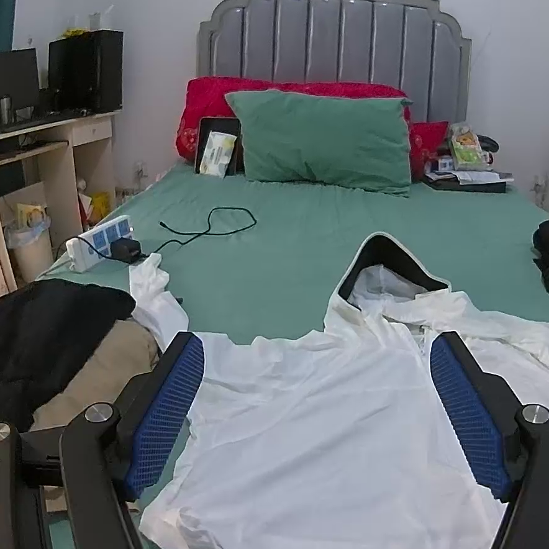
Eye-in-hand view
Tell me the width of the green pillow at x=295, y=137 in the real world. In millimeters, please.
322 mm.
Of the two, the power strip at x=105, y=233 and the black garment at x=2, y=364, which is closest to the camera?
The black garment.
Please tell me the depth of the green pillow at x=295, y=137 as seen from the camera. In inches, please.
54.4 in.
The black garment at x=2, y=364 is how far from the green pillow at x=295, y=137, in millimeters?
1210 mm.
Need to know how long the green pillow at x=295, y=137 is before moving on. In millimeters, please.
635 mm.
